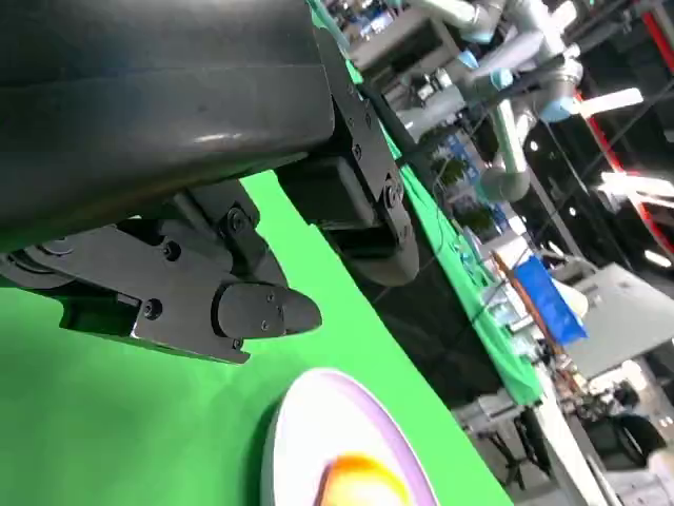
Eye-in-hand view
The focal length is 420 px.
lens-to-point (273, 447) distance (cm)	21
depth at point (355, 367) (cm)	41
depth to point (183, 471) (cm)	19
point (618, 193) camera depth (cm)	549
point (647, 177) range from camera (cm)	532
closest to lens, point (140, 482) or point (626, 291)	point (140, 482)
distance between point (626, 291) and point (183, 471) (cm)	164
